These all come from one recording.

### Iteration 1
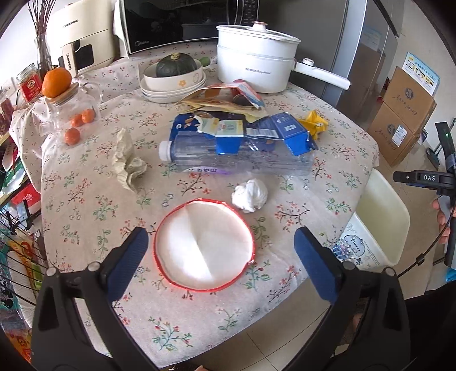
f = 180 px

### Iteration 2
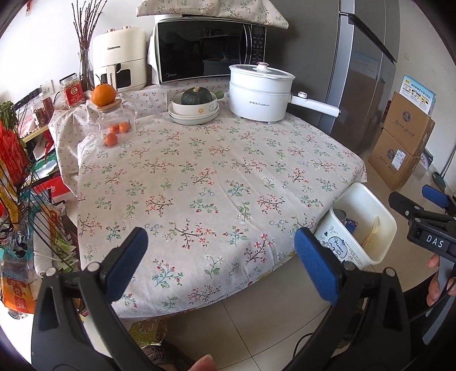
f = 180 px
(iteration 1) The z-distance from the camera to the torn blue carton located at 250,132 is 24.1 centimetres.
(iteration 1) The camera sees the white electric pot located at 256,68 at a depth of 36.1 centimetres.
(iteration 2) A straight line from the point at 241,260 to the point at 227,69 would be 69.6 centimetres long.
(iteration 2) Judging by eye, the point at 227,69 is 62.9 centimetres from the camera.
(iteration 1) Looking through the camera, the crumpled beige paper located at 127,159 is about 23.6 centimetres away.
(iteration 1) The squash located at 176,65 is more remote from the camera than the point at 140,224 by 10.8 centimetres.
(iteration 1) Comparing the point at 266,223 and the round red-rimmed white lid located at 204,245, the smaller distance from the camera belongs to the round red-rimmed white lid located at 204,245.
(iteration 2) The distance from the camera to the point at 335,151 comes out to 47.3 centimetres.
